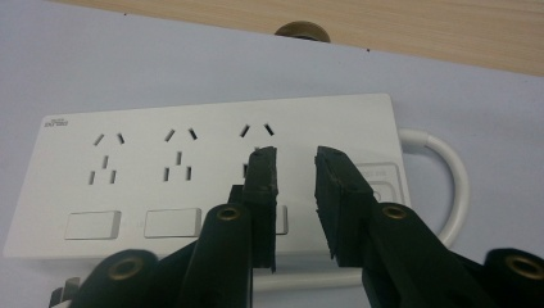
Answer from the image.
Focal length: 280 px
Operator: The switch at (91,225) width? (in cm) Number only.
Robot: 1.4
